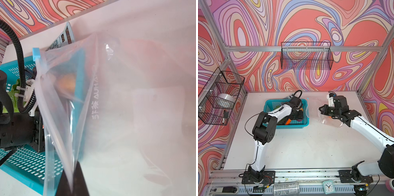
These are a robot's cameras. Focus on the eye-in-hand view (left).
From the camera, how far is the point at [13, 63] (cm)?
37.0
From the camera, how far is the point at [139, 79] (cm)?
30.6
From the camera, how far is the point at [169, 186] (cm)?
24.4
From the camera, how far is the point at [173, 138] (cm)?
25.7
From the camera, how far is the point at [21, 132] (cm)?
21.0
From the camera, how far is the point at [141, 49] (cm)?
32.1
